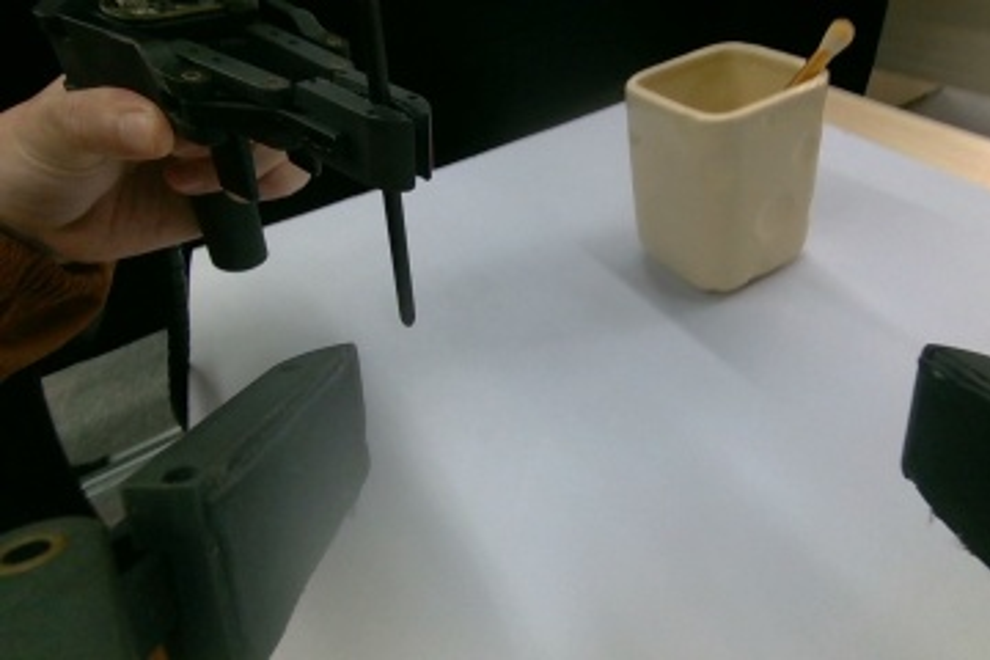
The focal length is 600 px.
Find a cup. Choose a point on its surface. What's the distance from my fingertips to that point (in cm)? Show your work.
Where the fingertips would meet: pixel (628, 374), depth ≈ 11.2 cm
Cup: pixel (721, 130), depth ≈ 27.2 cm
Ahead = object depth − fingertip depth = 27.2 − 11.2 = 16.0 cm
Right of the fingertips ≈ 5.6 cm
Down from the fingertips ≈ -10.0 cm
Distance = √(ahead² + right² + down²) = √(16.0² + 5.6² + (-10.0)²) = 19.7 cm
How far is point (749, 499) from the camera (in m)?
0.247
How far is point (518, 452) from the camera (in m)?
0.282
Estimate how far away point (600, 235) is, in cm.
41.0
